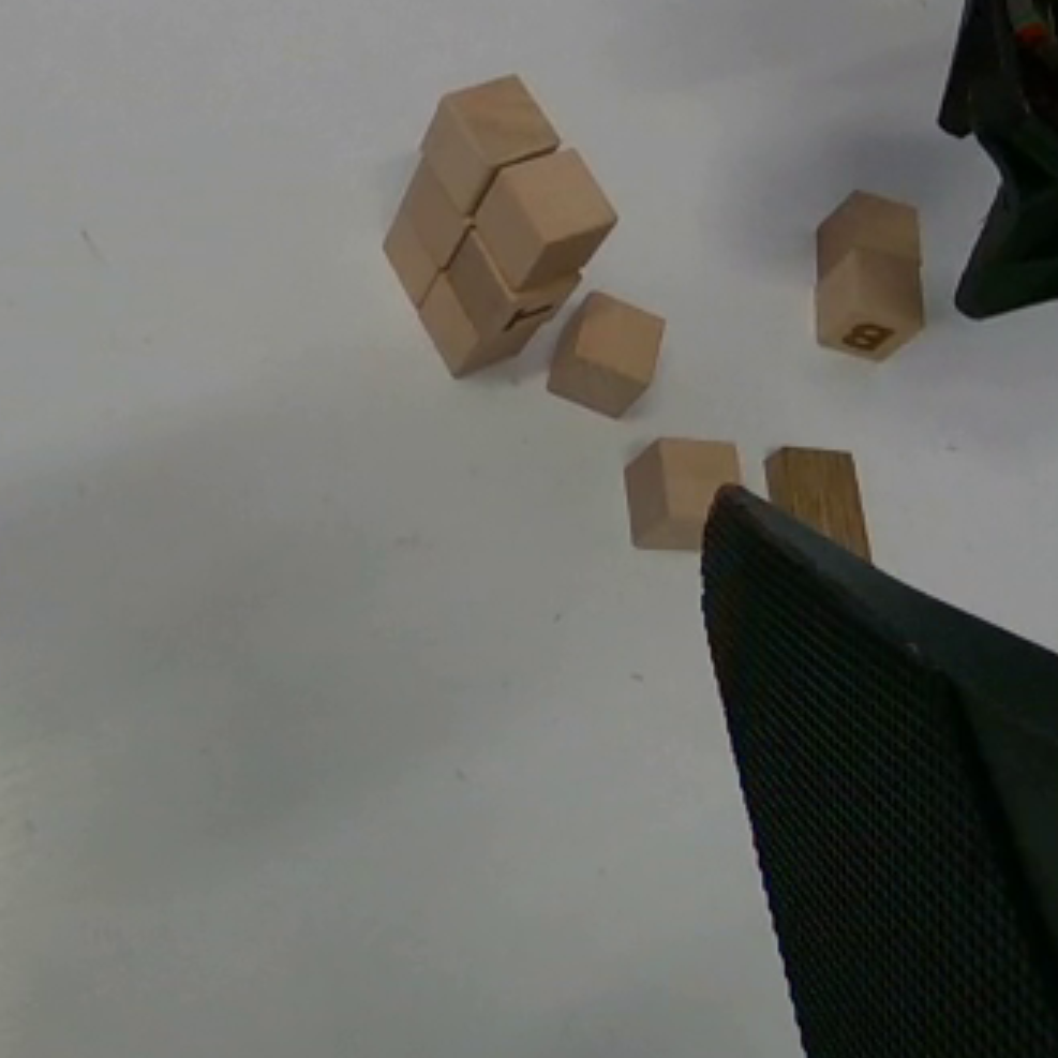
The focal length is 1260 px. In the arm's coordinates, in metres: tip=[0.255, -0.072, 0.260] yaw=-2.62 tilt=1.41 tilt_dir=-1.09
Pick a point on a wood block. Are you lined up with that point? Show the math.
Wood block: at (602, 368)
Spot straight below the gripper: (157, 835)
Offset right in the image ≈ 0.137 m
Offset up in the image ≈ 0.159 m
Image right, in the arm's axes = (cos(yaw), sin(yaw)) = (cos(-2.62), sin(-2.62)) = (-0.867, -0.498)
Image up, in the arm's axes = (-sin(yaw), cos(yaw)) = (0.498, -0.867)
Move = offset right × image right + offset up × image up = 0.137 × (-0.867, -0.498) + 0.159 × (0.498, -0.867) = (-0.040, -0.206) m
New position = tip + move = (0.255, -0.072) + (-0.040, -0.206) = (0.215, -0.278) m
Length of the move = √((-0.040)² + (-0.206)²) = 0.210 m
Lined up (within 0.02 m)? 0.210 ≥ 0.02, so no
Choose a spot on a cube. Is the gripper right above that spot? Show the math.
Cube: at (548, 217)
Spot straight below the gripper: (157, 835)
Offset right in the image ≈ 0.096 m
Offset up in the image ≈ 0.173 m
Image right, in the arm's axes = (cos(yaw), sin(yaw)) = (cos(-2.62), sin(-2.62)) = (-0.867, -0.498)
Image up, in the arm's axes = (-sin(yaw), cos(yaw)) = (0.498, -0.867)
Move = offset right × image right + offset up × image up = 0.096 × (-0.867, -0.498) + 0.173 × (0.498, -0.867) = (0.003, -0.198) m
New position = tip + move = (0.255, -0.072) + (0.003, -0.198) = (0.258, -0.270) m
Length of the move = √(0.003² + (-0.198)²) = 0.198 m
Lined up (within 0.02 m)? 0.198 ≥ 0.02, so no
